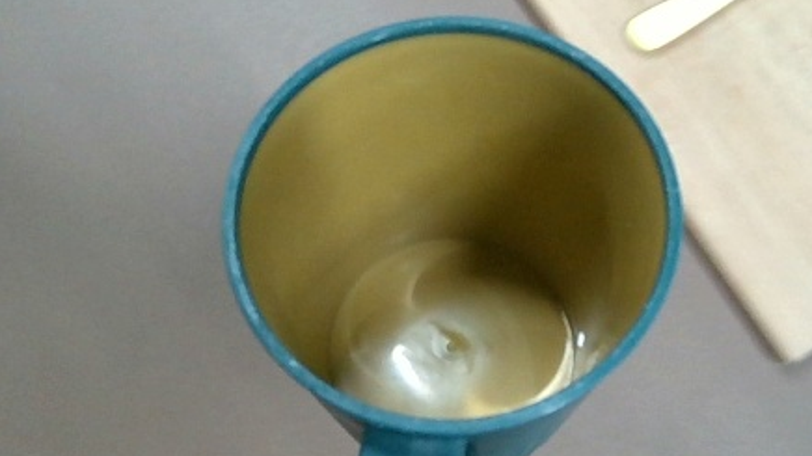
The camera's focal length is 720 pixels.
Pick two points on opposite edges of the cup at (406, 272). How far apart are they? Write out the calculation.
True size: about 7.3 cm
Edges: (240, 145), (576, 402)
Size in pixels = sqrt((576 - 240)^2 + (402 - 145)^2) = 423 px
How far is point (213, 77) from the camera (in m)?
0.423
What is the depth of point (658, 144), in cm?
12.6
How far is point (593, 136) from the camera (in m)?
0.144
